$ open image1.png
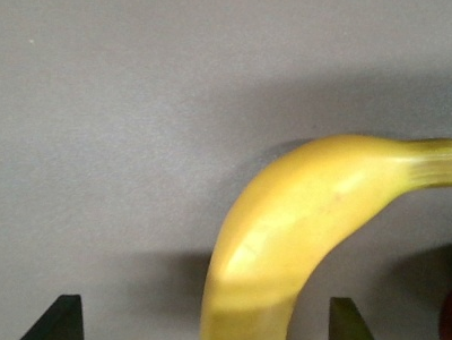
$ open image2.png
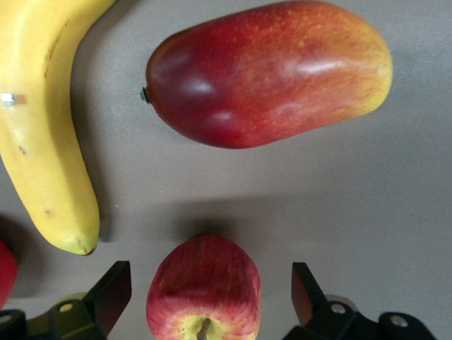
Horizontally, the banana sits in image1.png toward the right.
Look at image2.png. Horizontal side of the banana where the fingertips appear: right
